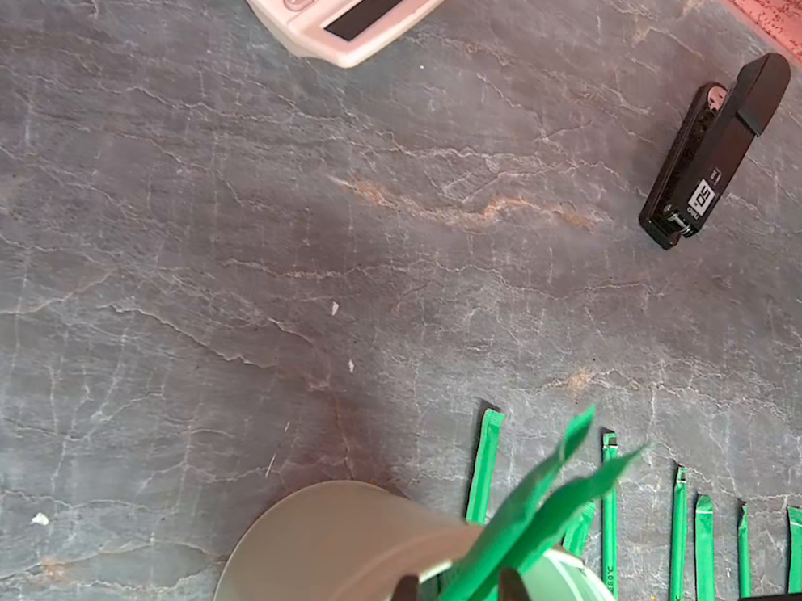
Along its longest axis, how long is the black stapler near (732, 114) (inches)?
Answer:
6 in.
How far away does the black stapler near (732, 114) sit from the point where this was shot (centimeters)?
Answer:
38 cm.
